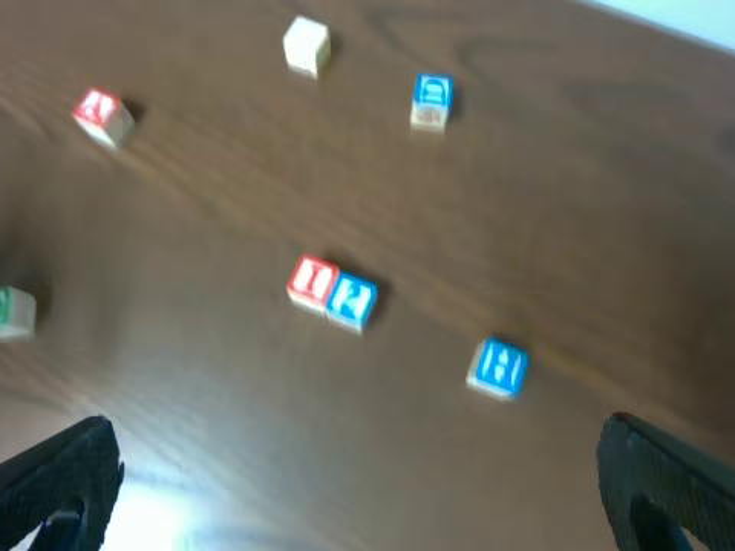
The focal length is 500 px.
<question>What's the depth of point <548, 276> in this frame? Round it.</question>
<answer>15 inches</answer>
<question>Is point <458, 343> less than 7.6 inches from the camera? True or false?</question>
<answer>false</answer>
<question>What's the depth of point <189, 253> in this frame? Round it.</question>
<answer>16 inches</answer>
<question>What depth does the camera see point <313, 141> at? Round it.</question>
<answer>17 inches</answer>
